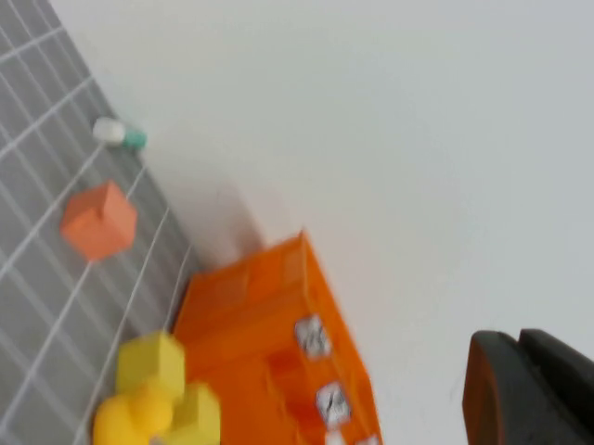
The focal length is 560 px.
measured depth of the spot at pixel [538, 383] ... 8.9 cm
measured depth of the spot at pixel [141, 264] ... 49.9 cm
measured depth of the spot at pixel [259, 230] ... 62.3 cm
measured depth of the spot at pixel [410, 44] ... 53.8 cm
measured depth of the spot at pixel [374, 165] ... 59.1 cm
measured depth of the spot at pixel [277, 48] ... 53.7 cm
